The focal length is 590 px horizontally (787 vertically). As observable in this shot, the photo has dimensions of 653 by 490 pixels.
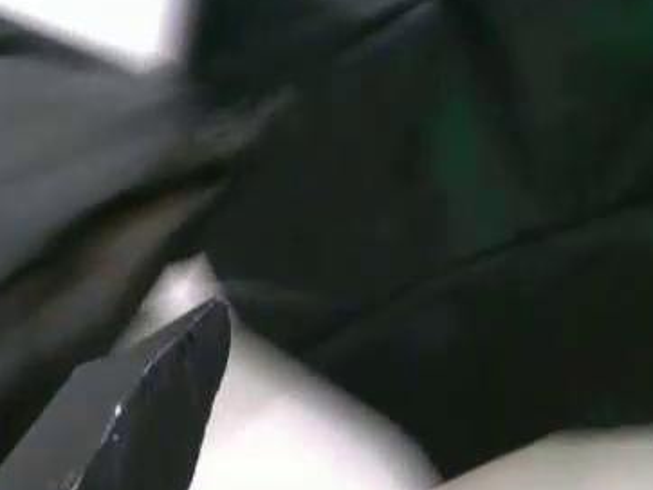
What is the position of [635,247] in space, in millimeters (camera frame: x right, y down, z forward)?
(170, 1, 304)

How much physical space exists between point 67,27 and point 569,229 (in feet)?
1.09

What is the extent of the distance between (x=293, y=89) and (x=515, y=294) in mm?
158

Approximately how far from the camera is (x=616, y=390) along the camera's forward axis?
0.34m

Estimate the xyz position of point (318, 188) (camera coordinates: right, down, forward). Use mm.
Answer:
(-4, -25, 361)

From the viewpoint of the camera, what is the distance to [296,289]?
0.39 meters

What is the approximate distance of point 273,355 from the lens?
407 millimetres

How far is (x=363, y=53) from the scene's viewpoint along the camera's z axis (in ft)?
1.07

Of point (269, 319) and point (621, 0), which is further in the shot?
point (269, 319)

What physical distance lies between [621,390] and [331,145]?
211mm

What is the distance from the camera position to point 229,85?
1.170 ft

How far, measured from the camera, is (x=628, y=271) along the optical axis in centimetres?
31.1

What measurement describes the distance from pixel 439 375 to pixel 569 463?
12.0 cm

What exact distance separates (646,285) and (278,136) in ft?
0.73

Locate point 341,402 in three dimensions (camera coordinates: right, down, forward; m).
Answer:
(0.011, 0.084, 0.411)

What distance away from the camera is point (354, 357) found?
395 millimetres

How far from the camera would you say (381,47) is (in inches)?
12.65

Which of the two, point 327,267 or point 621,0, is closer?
point 621,0

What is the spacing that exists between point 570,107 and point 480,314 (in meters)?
0.11

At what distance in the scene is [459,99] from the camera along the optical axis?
314 millimetres
